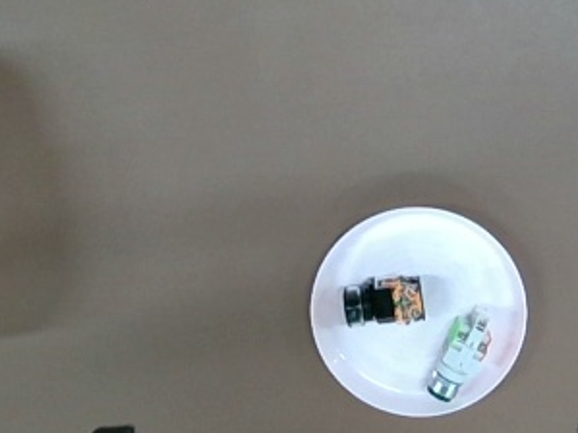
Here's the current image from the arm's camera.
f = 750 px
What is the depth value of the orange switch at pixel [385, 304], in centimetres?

63.1cm

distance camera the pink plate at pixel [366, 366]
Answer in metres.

0.667m

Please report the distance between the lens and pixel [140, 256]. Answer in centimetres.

69.5cm

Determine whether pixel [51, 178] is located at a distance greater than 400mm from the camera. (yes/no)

yes

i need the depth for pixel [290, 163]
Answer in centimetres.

65.3cm

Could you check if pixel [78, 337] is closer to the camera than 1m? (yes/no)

yes

